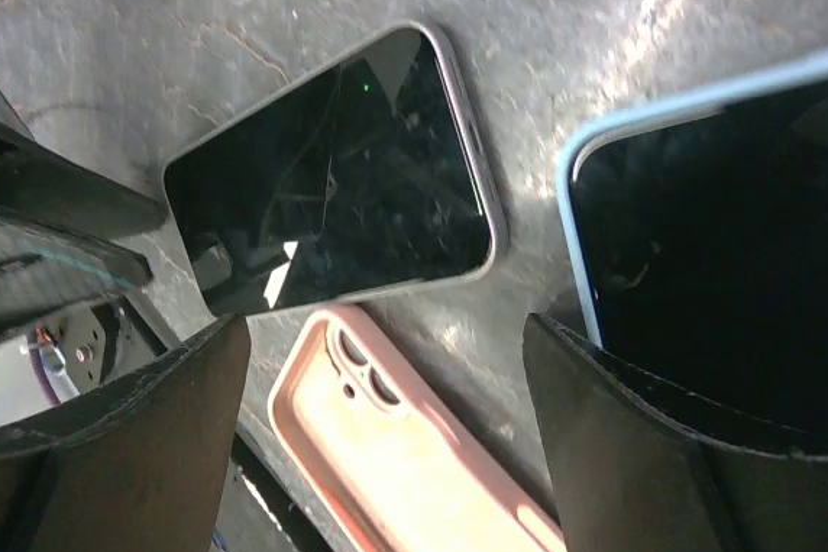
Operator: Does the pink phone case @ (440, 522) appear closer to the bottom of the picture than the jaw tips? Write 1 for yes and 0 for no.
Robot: 1
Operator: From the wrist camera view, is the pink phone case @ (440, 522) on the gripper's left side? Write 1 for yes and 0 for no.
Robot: 0
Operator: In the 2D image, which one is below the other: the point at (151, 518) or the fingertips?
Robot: the point at (151, 518)
